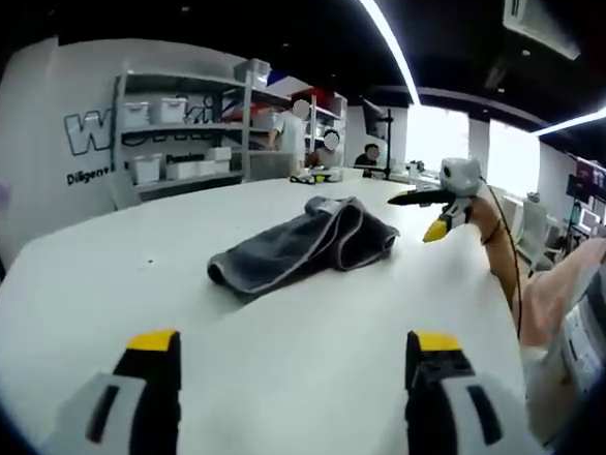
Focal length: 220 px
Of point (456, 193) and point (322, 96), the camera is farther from point (322, 96).
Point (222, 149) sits 2.27 meters from the camera.
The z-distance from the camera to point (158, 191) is 2.08 meters.
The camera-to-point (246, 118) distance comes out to 2.28 meters.
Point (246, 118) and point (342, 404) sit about 2.68 meters from each other.
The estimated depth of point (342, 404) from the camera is 0.14 meters.
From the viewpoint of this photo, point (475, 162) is 0.29 meters away.
